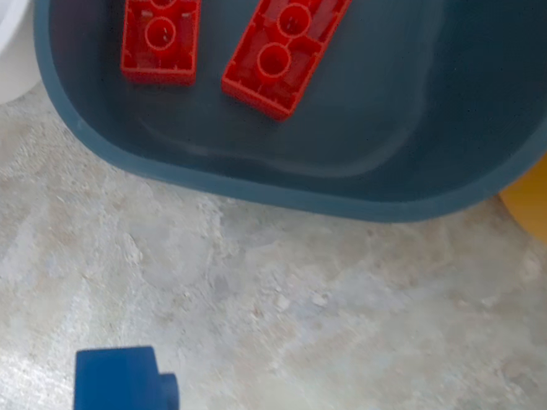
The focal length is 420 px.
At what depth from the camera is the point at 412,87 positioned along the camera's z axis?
0.203 meters

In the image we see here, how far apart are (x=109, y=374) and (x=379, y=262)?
148mm

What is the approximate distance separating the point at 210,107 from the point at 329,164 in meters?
0.057

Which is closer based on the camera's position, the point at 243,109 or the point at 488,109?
the point at 488,109

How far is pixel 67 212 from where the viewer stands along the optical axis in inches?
7.41

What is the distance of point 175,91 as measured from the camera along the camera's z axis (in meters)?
0.190

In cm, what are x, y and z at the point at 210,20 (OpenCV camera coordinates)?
(-3.0, -7.9, 19.3)

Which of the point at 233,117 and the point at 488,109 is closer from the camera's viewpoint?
the point at 488,109

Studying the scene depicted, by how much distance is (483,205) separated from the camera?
0.217 meters

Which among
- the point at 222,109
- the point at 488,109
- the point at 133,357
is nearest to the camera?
the point at 133,357

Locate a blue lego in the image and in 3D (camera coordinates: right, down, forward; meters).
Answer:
(124, 409), at (-0.029, 0.038, 0.077)

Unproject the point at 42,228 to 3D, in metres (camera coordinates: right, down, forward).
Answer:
(-0.114, 0.011, 0.186)

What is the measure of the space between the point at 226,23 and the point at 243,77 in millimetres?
30

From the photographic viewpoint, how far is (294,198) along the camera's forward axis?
0.448 ft

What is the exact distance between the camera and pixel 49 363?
0.613ft

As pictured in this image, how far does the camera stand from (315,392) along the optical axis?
0.678 feet

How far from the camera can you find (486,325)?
0.217 meters
